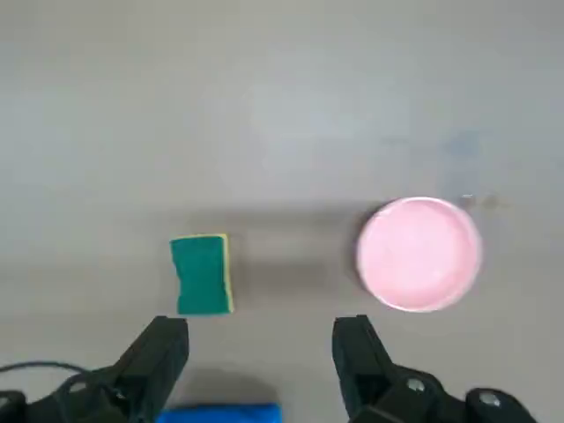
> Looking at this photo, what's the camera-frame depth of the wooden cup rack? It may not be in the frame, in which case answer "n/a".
n/a
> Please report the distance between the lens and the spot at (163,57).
421 millimeters
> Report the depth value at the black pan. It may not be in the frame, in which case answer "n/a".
n/a
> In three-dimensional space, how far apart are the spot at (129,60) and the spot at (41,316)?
374 millimeters
